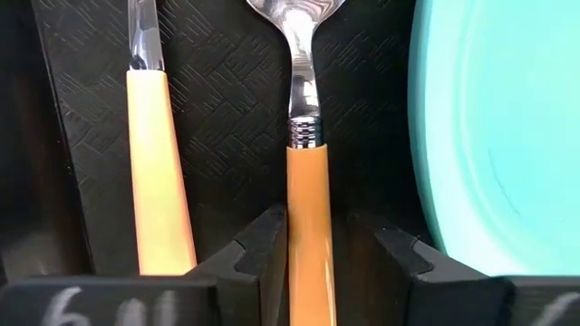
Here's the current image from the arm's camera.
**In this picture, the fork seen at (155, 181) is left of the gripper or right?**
left

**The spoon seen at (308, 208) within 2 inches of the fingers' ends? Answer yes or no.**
Yes

